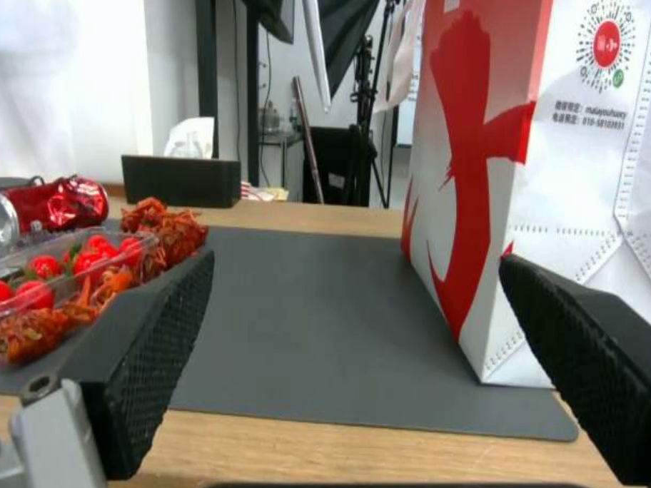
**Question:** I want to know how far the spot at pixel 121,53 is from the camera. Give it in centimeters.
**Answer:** About 79.0 cm.

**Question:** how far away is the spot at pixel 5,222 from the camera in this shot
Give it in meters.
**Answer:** About 0.470 m.

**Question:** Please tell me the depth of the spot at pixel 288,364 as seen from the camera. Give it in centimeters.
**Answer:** About 29.2 cm.

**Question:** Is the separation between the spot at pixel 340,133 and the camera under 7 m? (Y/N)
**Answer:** Y.

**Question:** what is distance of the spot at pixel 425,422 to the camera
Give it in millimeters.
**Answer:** About 237 mm.

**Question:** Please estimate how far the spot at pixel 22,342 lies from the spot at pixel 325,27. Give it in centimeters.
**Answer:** About 121.8 cm.

